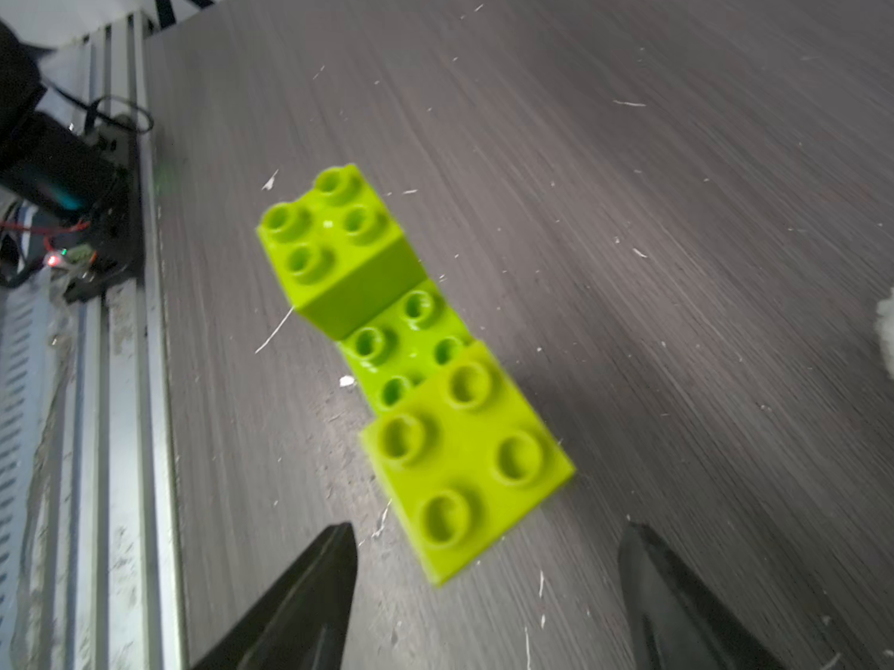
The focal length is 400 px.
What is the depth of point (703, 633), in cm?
6.2
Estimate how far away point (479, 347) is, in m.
0.091
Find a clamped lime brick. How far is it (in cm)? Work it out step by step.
Pixel: (466, 457)
Endpoints: (396, 511), (529, 405)
Size in the image = √((529 - 396)² + (511 - 405)²) = 170 px
Actual size ≈ 3.4 cm
Distance = focal length · actual size / size in the image = 400 · 3.4 / 170 = 8.0 cm
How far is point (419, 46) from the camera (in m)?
0.377
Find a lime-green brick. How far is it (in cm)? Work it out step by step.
Pixel: (414, 337)
Endpoints: (359, 381), (453, 309)
Size in the image = √((453 - 359)² + (381 - 309)²) = 118 px
Actual size ≈ 3.1 cm
Distance = focal length · actual size / size in the image = 400 · 3.1 / 118 = 10.5 cm
